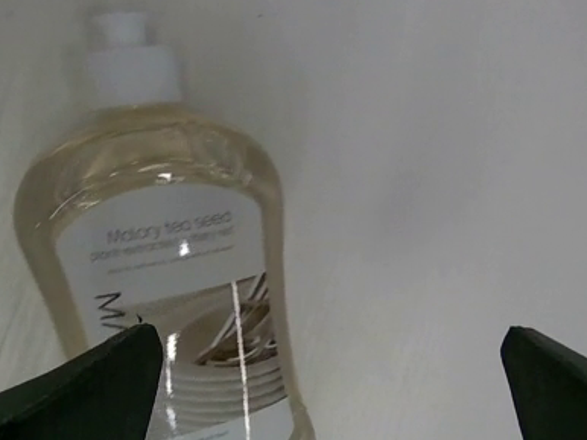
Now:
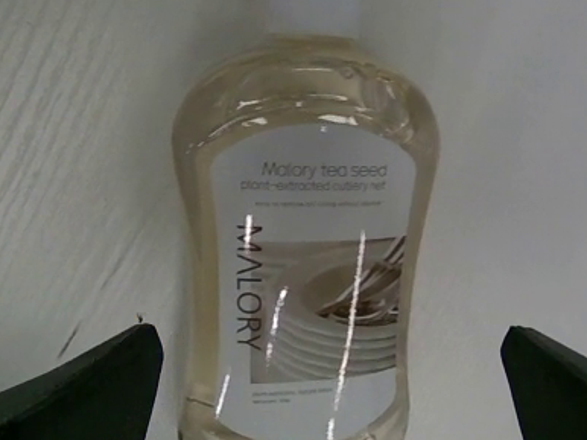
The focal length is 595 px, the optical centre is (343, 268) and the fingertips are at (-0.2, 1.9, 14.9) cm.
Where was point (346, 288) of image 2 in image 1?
[218, 333]
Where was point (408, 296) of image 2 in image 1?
[283, 327]
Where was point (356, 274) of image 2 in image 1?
[234, 316]
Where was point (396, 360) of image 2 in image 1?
[285, 390]
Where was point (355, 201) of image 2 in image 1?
[205, 251]
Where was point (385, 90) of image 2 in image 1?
[213, 143]
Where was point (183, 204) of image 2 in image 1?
[38, 287]
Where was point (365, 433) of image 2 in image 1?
out of view
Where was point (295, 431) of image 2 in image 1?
out of view
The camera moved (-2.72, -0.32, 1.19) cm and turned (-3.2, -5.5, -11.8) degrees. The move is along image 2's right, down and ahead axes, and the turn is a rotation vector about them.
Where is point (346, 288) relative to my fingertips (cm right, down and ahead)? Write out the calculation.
Same point in image 1: (218, 333)
Lens distortion: small
With the camera's turn undone = (218, 333) rotated by (3.2, 5.5, 11.8) degrees = (270, 278)
Parallax in x = 270 − 346 = -76 px
Pixels from centre = 270 − 343 = -73 px
Depth = (focal length × move right − pixels from centre × move ahead) ÷ parallax = (595 × (-2.72) − (-73) × 1.19) ÷ (-76) = (-1618.4 − (-86.87)) ÷ (-76) = -1531.53 ÷ (-76) = 20.2 cm
Right of the camera = (x − centre x) × depth ÷ focal length = (346 − 343) × 20.2 ÷ 595 = 0.1 cm
Down from the camera = (y − centre y) × depth ÷ focal length = (288 − 268) × 20.2 ÷ 595 = 0.7 cm
From the fingertips = (right, down, depth) − fingertips = (0.1, 0.7, 20.2) − (-0.2, 1.9, 14.9) = (0.3, -1.2, 5.3) cm
Between the fingers? no
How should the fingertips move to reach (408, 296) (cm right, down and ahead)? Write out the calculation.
Same point in image 1: (283, 327)
Lens distortion: small
With the camera's turn undone = (283, 327) rotated by (3.2, 5.5, 11.8) degrees = (333, 286)
Parallax in x = 333 − 408 = -75 px
Pixels from centre = 333 − 343 = -10 px
Depth = (focal length × move right − pixels from centre × move ahead) ÷ parallax = (595 × (-2.72) − (-10) × 1.19) ÷ (-75) = (-1618.4 − (-11.9)) ÷ (-75) = -1606.5 ÷ (-75) = 21.4 cm
Right of the camera = (x − centre x) × depth ÷ focal length = (408 − 343) × 21.4 ÷ 595 = 2.3 cm
Down from the camera = (y − centre y) × depth ÷ focal length = (296 − 268) × 21.4 ÷ 595 = 1.0 cm
From the fingertips = (right, down, depth) − fingertips = (2.3, 1.0, 21.4) − (-0.2, 1.9, 14.9) = (2.5, -0.9, 6.5) cm
Between the fingers? no
